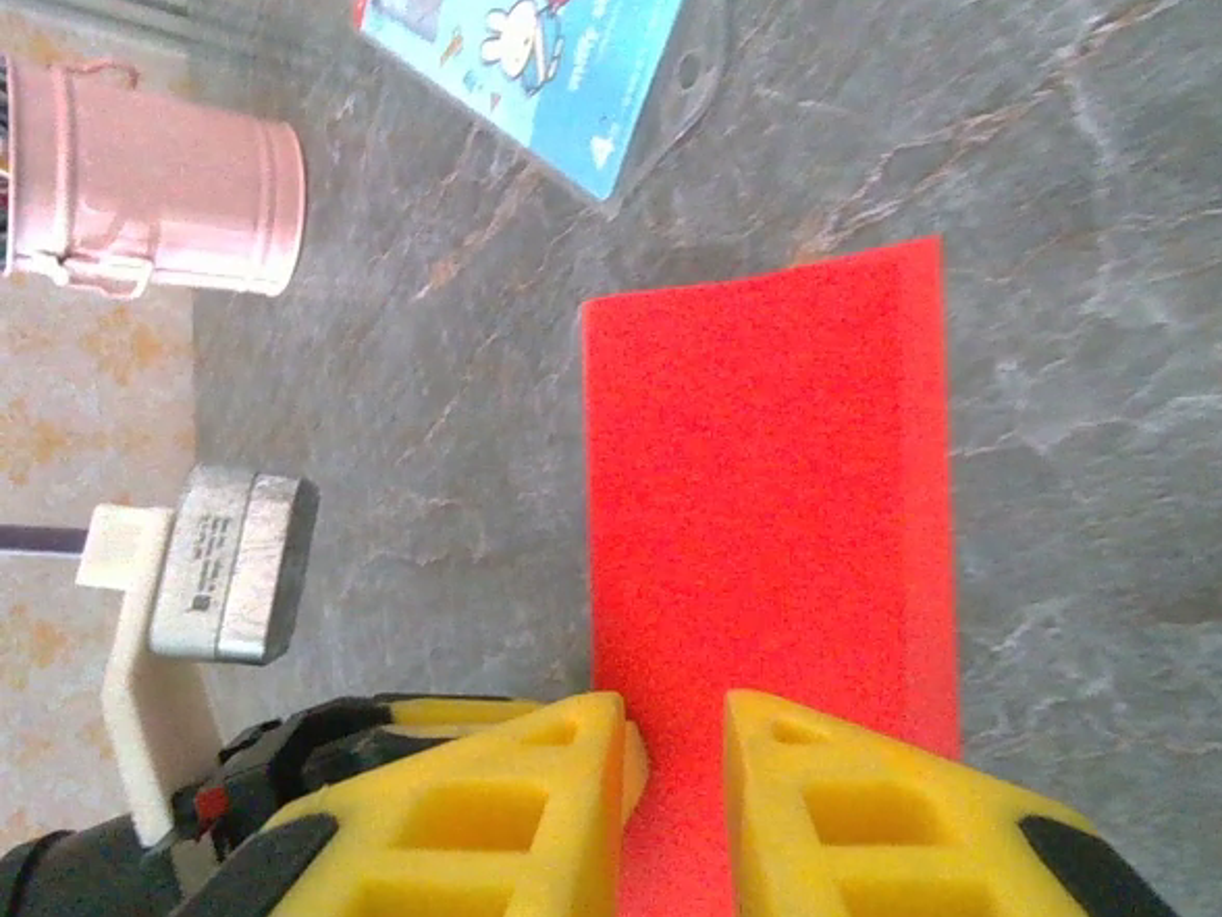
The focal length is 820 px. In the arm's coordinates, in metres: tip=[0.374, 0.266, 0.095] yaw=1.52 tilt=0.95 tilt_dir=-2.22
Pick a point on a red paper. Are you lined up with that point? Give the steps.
Red paper: pixel (769, 410)
Going straight down, the gripper lands at: (1003, 628)
Error right in the image ≈ -0.052 m
Error up in the image ≈ 0.040 m
Image right, in the arm's axes = (cos(yaw), sin(yaw)) = (cos(1.52), sin(1.52)) = (0.051, 0.999)
Image up, in the arm's axes = (-sin(yaw), cos(yaw)) = (-0.999, 0.051)
Move = error right * image right + error up * image up = -0.052 * (0.051, 0.999) + 0.040 * (-0.999, 0.051) = (-0.043, -0.050) m
New position = tip + move = (0.374, 0.266) + (-0.043, -0.050) = (0.331, 0.216) m
Length of the move = sqrt((-0.043)^2 + (-0.050)^2) = 0.066 m
Lined up (within 0.02 m)? 0.066 >= 0.02, so no
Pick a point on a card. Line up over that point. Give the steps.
Card: pixel (543, 30)
Going straight down, the gripper lands at: (1003, 628)
Error right in the image ≈ -0.130 m
Error up in the image ≈ 0.154 m
Image right, in the arm's axes = (cos(yaw), sin(yaw)) = (cos(1.52), sin(1.52)) = (0.051, 0.999)
Image up, in the arm's axes = (-sin(yaw), cos(yaw)) = (-0.999, 0.051)
Move = error right * image right + error up * image up = -0.130 * (0.051, 0.999) + 0.154 * (-0.999, 0.051) = (-0.160, -0.122) m
New position = tip + move = (0.374, 0.266) + (-0.160, -0.122) = (0.214, 0.144) m
Length of the move = sqrt((-0.160)^2 + (-0.122)^2) = 0.201 m
Lined up already (within 0.02 m)? 0.201 >= 0.02, so no
